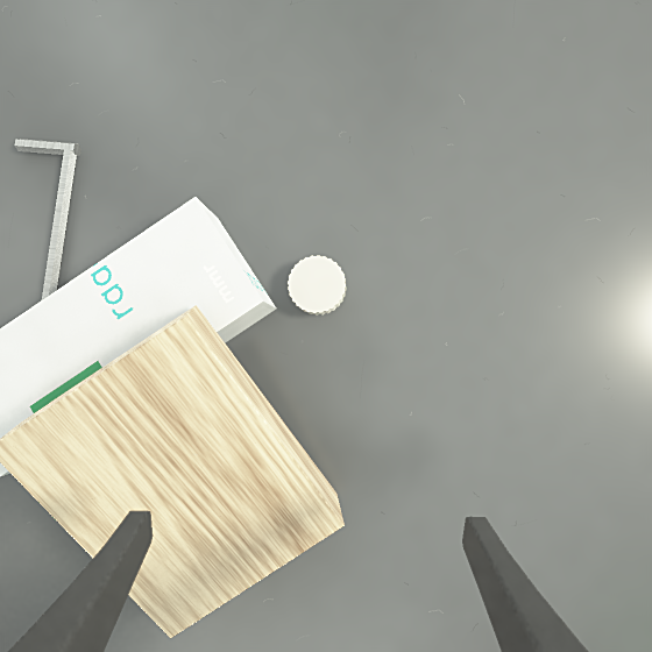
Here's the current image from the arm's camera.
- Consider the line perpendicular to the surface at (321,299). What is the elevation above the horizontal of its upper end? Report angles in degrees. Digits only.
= 90
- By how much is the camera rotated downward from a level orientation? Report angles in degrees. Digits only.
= 84
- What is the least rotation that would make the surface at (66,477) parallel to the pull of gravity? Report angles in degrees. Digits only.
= 71
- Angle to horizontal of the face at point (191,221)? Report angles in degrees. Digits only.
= 0
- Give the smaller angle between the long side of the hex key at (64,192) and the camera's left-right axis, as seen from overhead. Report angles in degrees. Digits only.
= 84
